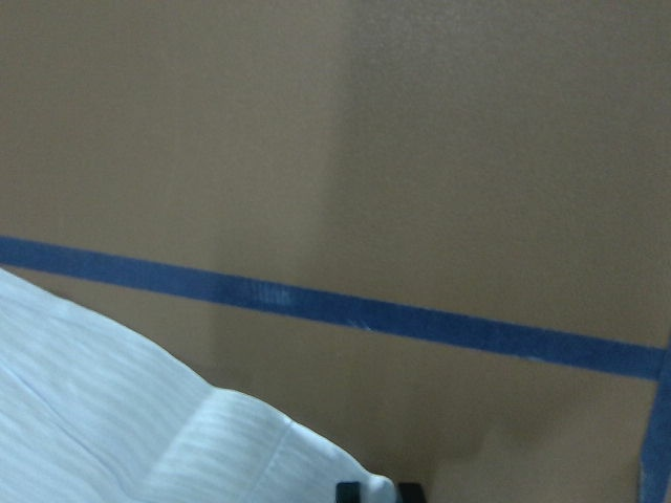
[request] How much distance separates the camera from the spot at pixel 246,103 (cm)?
[reply] ~14.9 centimeters
[request] Estimate how far from the lens the spot at pixel 389,257 is. Measure in cm.
[reply] ~14.8 centimeters
[request] Quick check: how far is the spot at pixel 110,346 from the spot at pixel 514,485 (cm)?
[reply] ~13.8 centimeters
